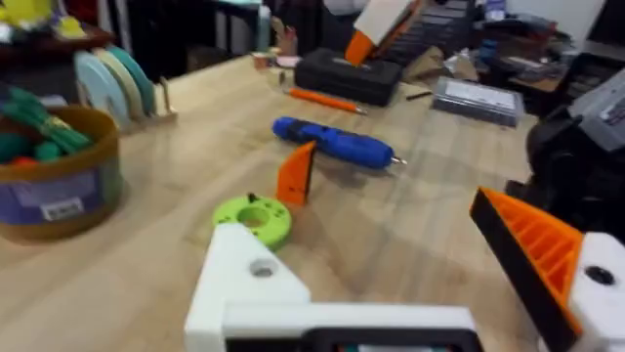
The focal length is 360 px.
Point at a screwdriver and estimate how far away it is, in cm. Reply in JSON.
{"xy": [354, 148], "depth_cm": 54.6}
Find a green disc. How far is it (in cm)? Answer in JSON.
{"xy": [259, 211], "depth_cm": 42.2}
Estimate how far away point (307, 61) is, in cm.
82.0
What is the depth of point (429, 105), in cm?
84.3
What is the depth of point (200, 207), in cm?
43.7
